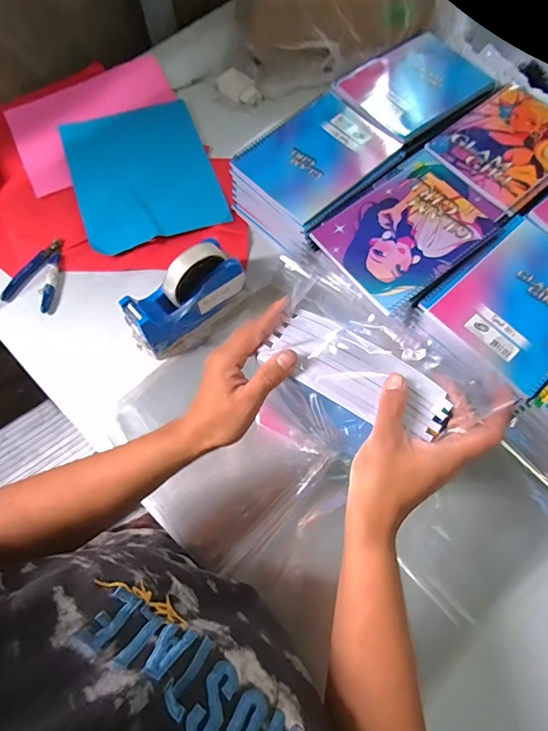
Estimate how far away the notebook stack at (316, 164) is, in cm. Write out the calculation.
Opposite edges: (246, 221), (358, 114)
True size ≈ 23.1 cm
Size in the image = sqrt((358 - 246)^2 + (221 - 114)^2) = 155 px
Focal length ≈ 410 px
Distance from the camera = focal length * true size / size in the image = 410 * 23.1 / 155 = 61.1 cm
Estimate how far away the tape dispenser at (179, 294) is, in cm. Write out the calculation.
Opposite edges: (137, 346), (242, 266)
True size ≈ 16.8 cm
Size in the image = sqrt((242 - 137)^2 + (346 - 266)^2) = 132 px
Distance from the camera = focal length * true size / size in the image = 410 * 16.8 / 132 = 52.2 cm
